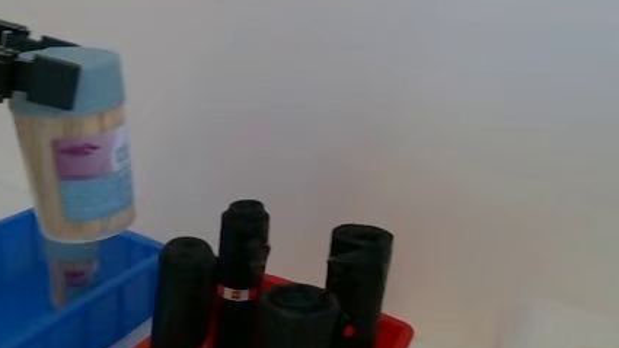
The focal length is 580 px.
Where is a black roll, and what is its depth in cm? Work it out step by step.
Location: (188, 261)
Edge pixels: (152, 342), (205, 345)
Span in the image = sqrt((205 - 152)^2 + (345 - 342)^2) = 53 px
Actual span ≈ 3.5 cm
Distance = focal length * actual span / span in the image = 580 * 3.5 / 53 = 38.3 cm
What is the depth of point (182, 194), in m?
0.695
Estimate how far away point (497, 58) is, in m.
0.484
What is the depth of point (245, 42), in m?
0.592
